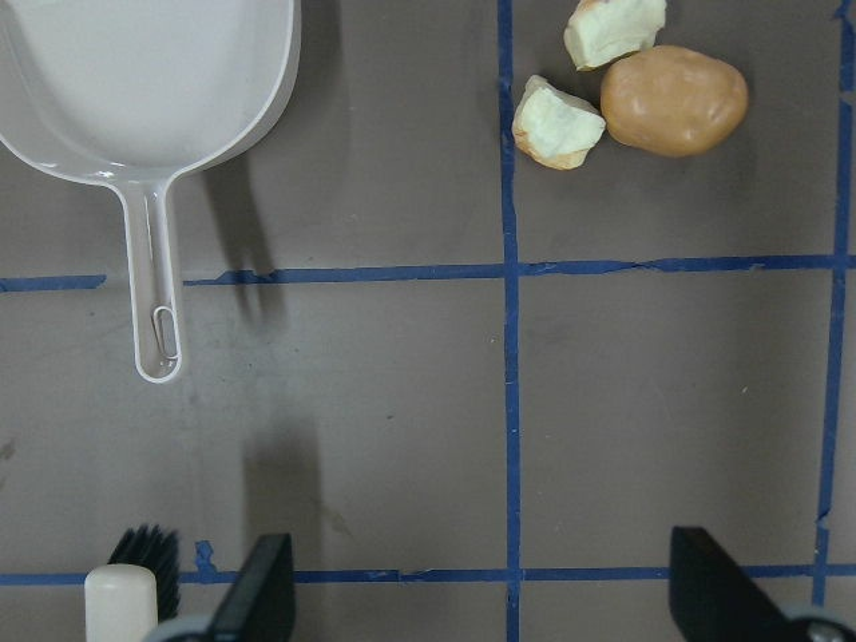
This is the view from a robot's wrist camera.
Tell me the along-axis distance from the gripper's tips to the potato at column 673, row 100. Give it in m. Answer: 0.258 meters
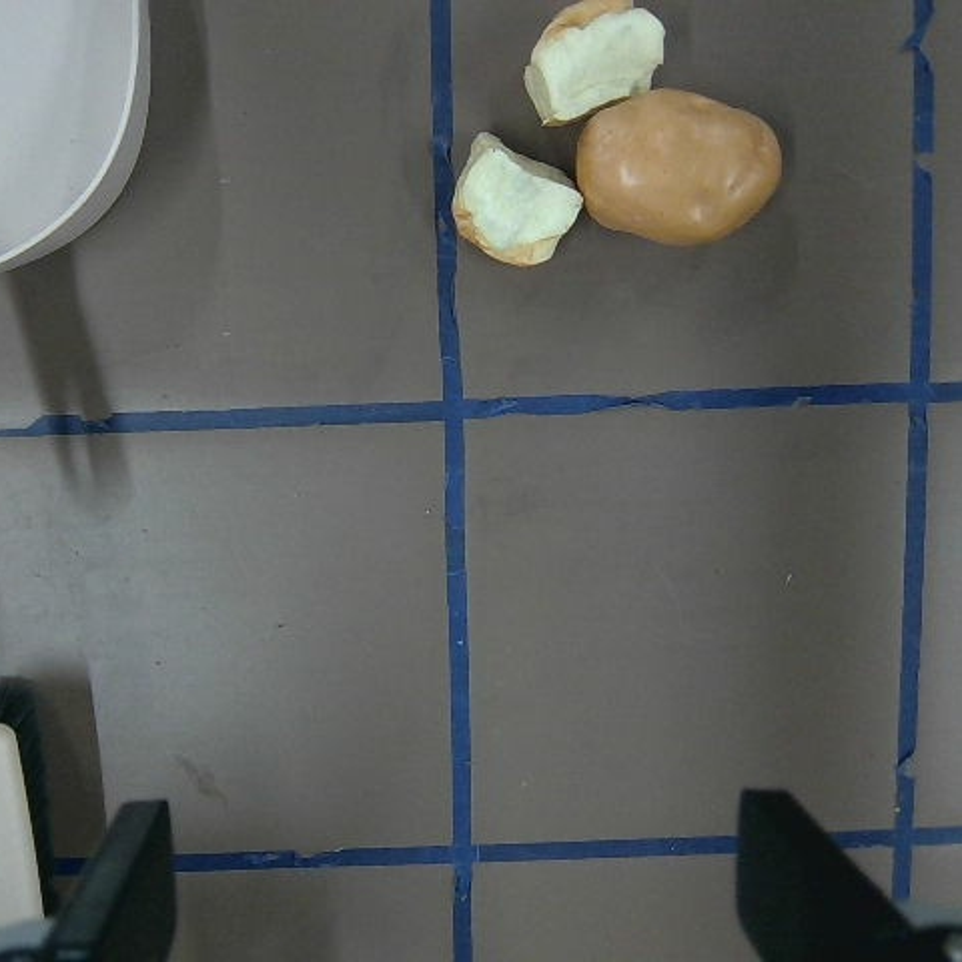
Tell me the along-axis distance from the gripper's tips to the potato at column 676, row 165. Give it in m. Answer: 0.284 meters
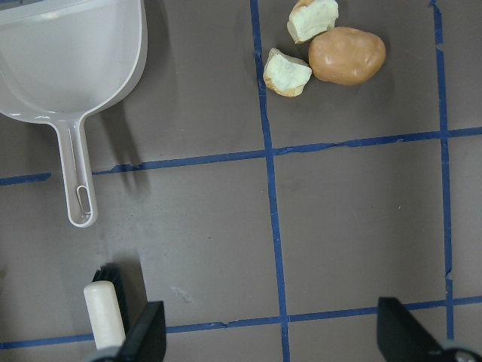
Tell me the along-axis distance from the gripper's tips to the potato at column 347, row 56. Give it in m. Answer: 0.285 meters
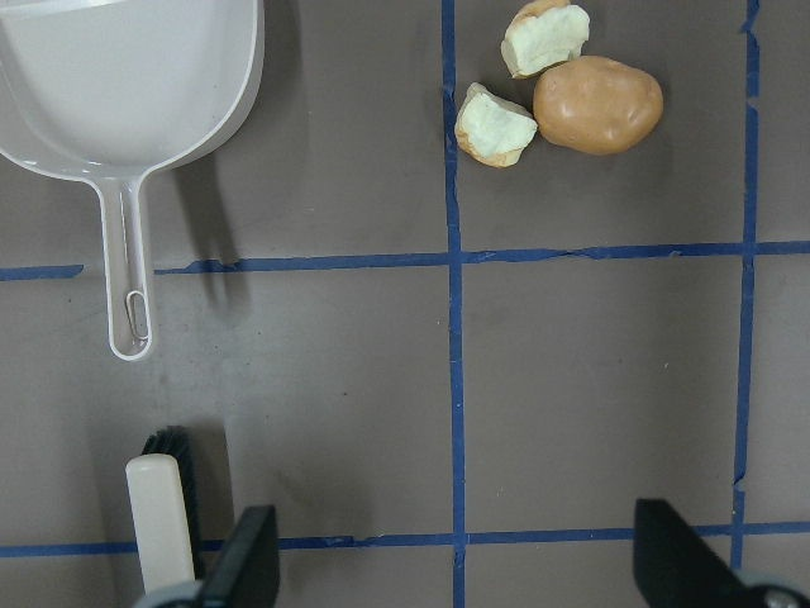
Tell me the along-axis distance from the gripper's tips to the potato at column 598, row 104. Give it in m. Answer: 0.284 meters
